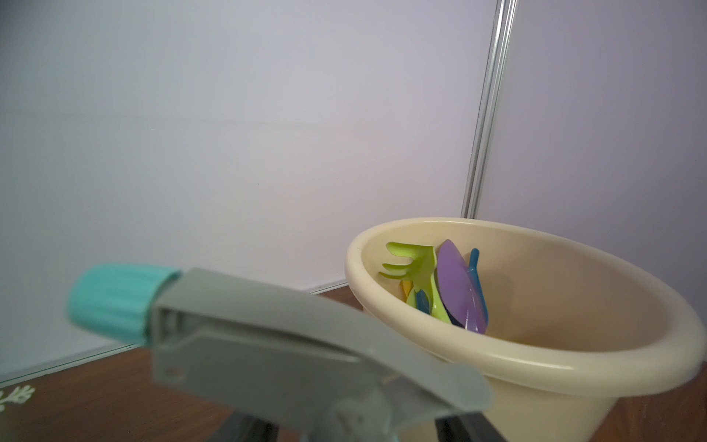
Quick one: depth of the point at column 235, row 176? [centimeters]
39.0
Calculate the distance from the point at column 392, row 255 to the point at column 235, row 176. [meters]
0.283
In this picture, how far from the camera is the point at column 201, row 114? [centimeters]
34.5
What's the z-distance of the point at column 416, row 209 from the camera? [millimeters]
612
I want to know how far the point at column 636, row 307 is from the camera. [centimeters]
16.4
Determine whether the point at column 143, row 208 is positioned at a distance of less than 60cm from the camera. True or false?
True.
